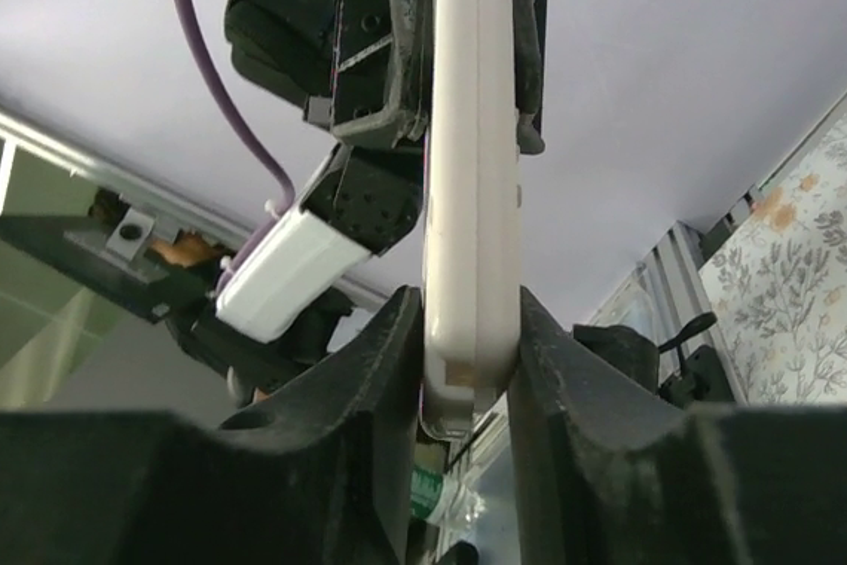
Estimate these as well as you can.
What distance along the pointing axis separates the jaws from the remote located at (x=471, y=152)? 5 millimeters.
